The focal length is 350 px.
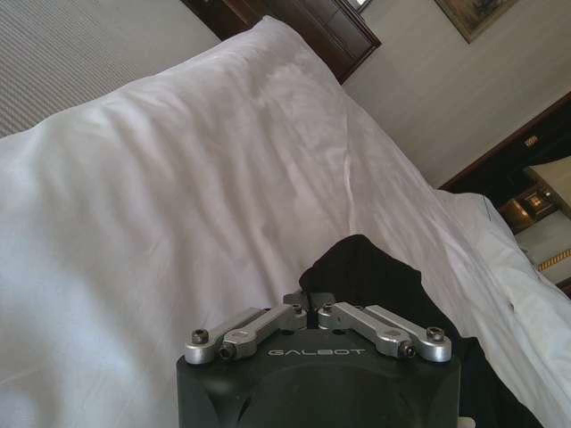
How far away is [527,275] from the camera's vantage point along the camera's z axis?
1.067 metres

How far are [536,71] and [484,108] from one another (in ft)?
1.566

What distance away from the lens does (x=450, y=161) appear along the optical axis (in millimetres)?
3534

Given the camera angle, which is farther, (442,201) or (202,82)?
(442,201)

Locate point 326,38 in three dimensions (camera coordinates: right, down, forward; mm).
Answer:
(294, -1360, 2637)

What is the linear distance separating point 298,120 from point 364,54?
7.679ft

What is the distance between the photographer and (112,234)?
205 mm

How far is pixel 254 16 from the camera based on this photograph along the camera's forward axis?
1321 mm

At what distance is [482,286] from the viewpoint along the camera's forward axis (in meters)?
0.820

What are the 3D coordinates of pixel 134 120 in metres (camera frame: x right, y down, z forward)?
(-0.134, -0.087, 0.308)

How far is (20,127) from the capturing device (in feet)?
1.404

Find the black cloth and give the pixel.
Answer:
(367,267)

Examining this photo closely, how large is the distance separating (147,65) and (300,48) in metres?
0.609

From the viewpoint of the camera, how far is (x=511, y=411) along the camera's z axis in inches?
19.38

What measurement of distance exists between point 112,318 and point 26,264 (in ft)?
0.154

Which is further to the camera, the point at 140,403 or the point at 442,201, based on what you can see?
the point at 442,201

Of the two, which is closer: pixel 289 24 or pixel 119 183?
pixel 119 183

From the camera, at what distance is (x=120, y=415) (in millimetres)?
151
